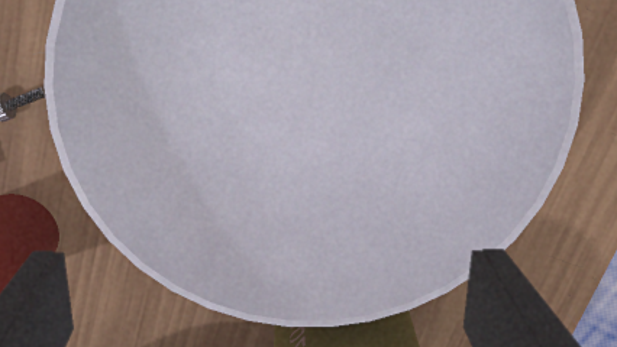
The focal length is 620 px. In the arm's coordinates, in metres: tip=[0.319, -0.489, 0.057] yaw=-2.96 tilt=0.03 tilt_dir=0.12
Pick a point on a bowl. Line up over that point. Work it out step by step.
Bowl: pixel (313, 70)
Spot straight below the gripper: (277, 63)
Gap right in the image ≈ 0.015 m
Gap up in the image ≈ -0.003 m
Image right, in the arm's axes = (cos(yaw), sin(yaw)) = (cos(-2.96), sin(-2.96)) = (-0.984, -0.181)
Image up, in the arm's axes = (-sin(yaw), cos(yaw)) = (0.181, -0.984)
Move = gap right * image right + gap up * image up = 0.015 * (-0.984, -0.181) + (-0.003) * (0.181, -0.984) = (-0.015, 0.000) m
New position = tip + move = (0.319, -0.489) + (-0.015, 0.000) = (0.304, -0.489) m
Length of the move = sqrt((-0.015)^2 + 0.000^2) = 0.015 m
Lined up to begin with (within 0.02 m)? 0.015 < 0.02, so yes
